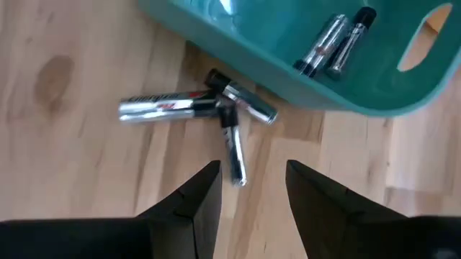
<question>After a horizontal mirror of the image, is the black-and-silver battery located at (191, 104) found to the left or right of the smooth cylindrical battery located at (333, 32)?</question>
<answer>right</answer>
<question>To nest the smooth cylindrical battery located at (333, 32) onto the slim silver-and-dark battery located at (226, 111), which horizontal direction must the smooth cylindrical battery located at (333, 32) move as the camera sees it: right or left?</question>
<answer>left</answer>
